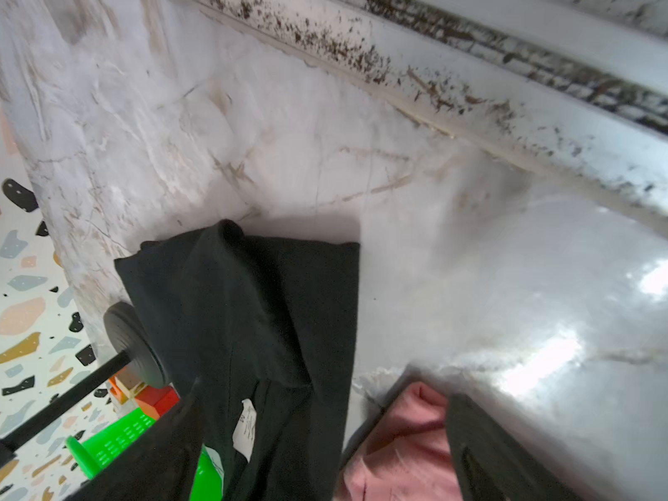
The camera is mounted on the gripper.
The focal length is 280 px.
From this vantage point, how far off is the surface at column 471, row 253? About 0.111 meters
Can you tell if the surface at column 350, row 156 is more than 0.2 meters away from the camera? No
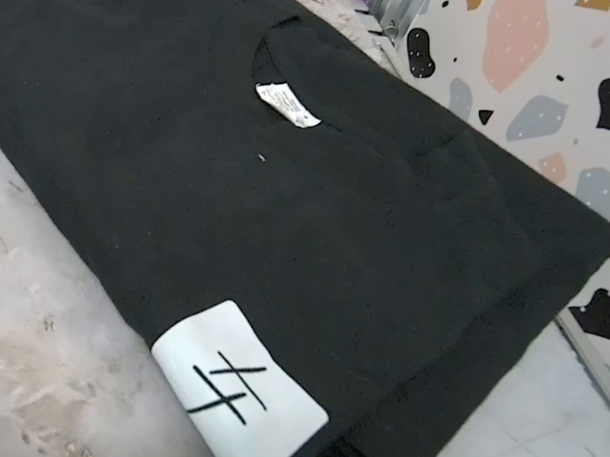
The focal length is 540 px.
From this vantage point, how far off is the surface at column 573, row 34? About 0.388 meters
Can you tell if the surface at column 513, row 222 is more than 0.22 meters away from the camera? Yes
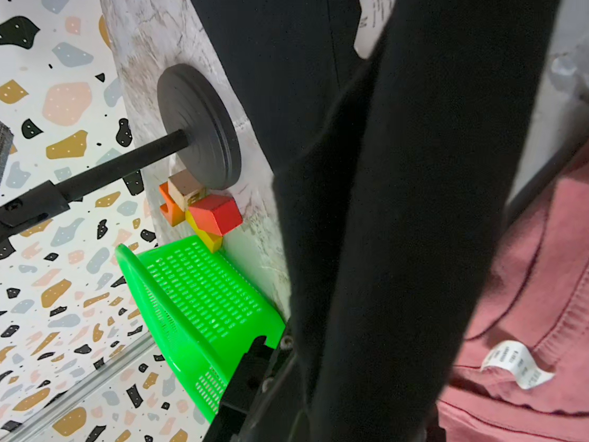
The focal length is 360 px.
From this vantage point, how far off is the surface at column 101, row 236? About 0.673 meters
Can you tell if the surface at column 562, row 10 is more than 0.22 meters away from the camera? No
